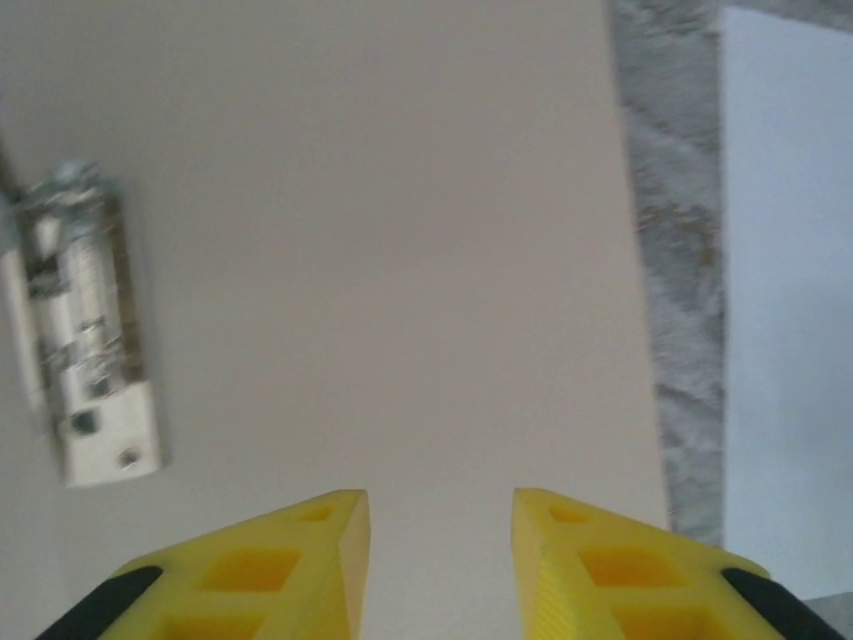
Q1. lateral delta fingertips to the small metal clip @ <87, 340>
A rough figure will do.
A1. 0.12 metres left

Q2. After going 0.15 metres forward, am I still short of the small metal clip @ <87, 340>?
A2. no

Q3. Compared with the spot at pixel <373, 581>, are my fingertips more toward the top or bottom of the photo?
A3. top

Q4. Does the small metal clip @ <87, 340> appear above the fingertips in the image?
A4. yes

